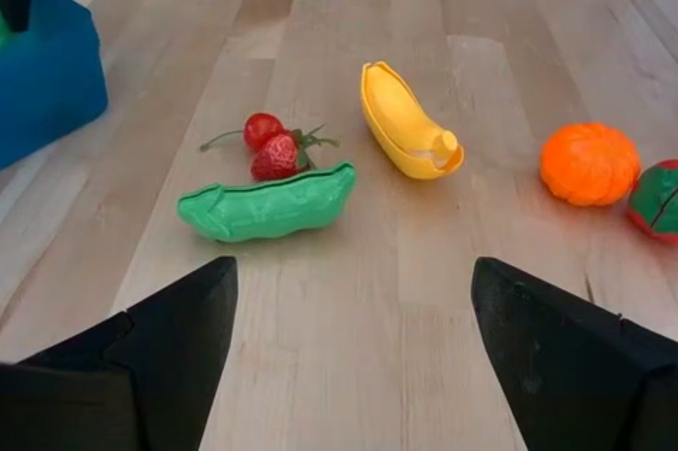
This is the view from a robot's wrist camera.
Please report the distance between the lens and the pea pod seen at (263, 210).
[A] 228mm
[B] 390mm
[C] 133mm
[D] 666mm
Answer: A
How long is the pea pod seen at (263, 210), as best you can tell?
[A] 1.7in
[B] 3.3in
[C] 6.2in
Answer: B
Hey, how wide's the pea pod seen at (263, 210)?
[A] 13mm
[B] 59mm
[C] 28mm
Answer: C
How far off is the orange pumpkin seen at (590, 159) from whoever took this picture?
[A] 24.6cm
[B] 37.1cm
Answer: A
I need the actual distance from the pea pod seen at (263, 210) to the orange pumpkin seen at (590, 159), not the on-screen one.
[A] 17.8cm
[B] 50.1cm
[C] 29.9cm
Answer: A
